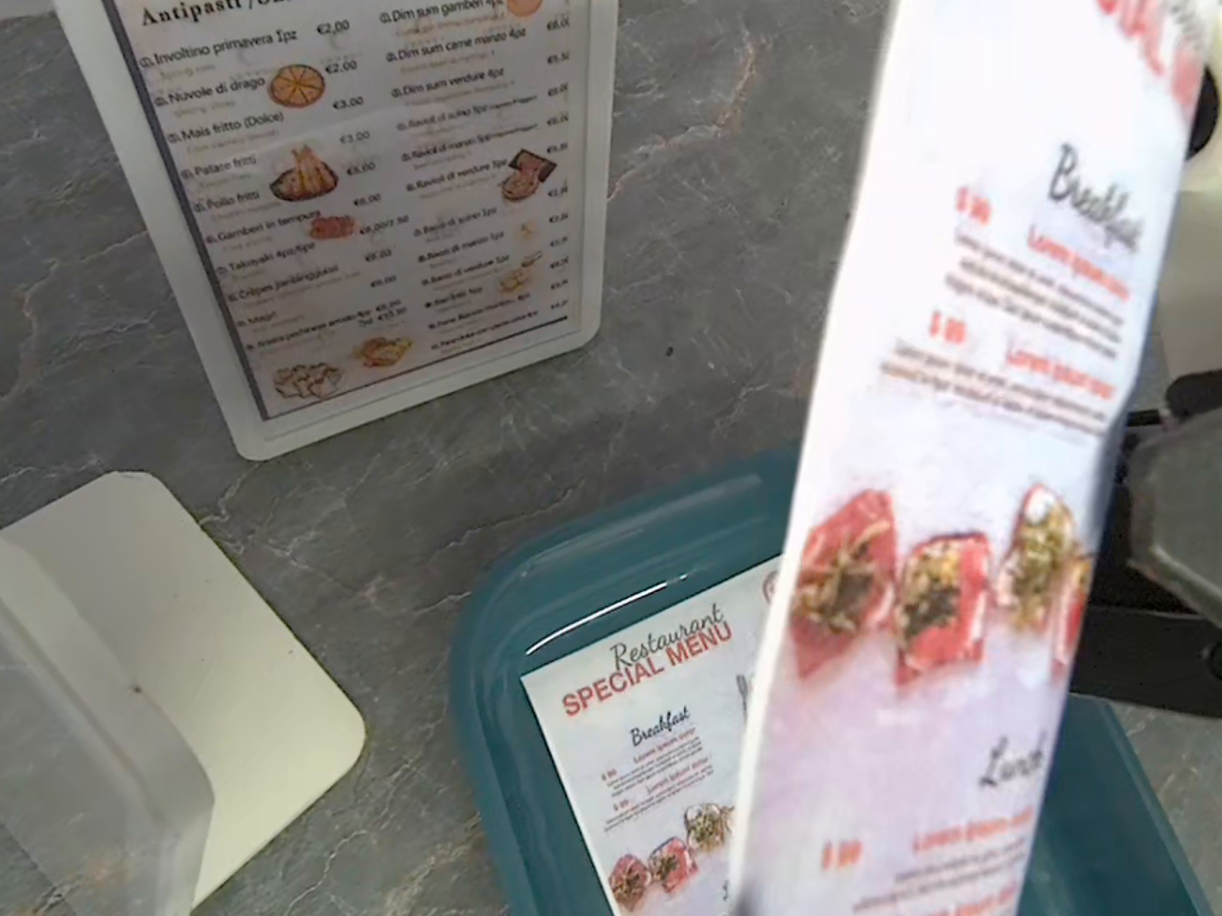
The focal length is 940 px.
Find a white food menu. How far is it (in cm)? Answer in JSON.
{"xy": [338, 15], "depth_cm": 28.8}
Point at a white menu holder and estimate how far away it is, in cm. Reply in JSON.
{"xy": [124, 699], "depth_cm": 17.7}
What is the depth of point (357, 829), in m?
0.367
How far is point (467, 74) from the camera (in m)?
0.326
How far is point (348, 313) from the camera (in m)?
0.371
